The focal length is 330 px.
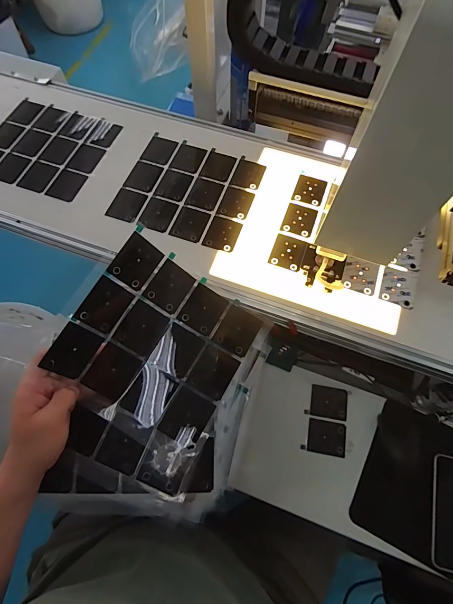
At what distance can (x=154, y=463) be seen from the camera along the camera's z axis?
425mm

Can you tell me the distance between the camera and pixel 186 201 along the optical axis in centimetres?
59.5

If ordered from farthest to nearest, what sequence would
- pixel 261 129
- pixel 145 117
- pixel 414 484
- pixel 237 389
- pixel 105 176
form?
pixel 261 129, pixel 145 117, pixel 105 176, pixel 414 484, pixel 237 389

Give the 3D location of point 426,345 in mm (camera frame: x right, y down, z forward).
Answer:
(299, 65, 490)

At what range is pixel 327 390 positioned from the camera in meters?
0.61

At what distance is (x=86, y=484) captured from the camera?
42.2 centimetres

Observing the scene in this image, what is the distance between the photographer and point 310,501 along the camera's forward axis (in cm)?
53.7

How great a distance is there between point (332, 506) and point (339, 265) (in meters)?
0.39

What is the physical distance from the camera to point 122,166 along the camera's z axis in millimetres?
621

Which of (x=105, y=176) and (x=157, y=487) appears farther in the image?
(x=105, y=176)

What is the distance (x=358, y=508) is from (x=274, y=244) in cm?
45.4

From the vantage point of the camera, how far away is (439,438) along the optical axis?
21.65 inches

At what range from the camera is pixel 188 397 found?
1.484ft

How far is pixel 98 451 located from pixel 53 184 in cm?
47.8

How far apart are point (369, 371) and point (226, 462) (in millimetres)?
326

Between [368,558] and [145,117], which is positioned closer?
[145,117]

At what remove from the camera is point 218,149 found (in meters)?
0.64

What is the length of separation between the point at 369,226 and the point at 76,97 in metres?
0.67

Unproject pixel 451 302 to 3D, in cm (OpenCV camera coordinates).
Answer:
(35.2, 0.1, 51.4)

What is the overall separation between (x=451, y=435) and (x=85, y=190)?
2.537 feet

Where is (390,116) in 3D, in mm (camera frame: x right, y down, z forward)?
(148, -167, 297)

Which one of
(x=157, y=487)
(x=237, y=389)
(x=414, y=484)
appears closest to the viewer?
(x=157, y=487)
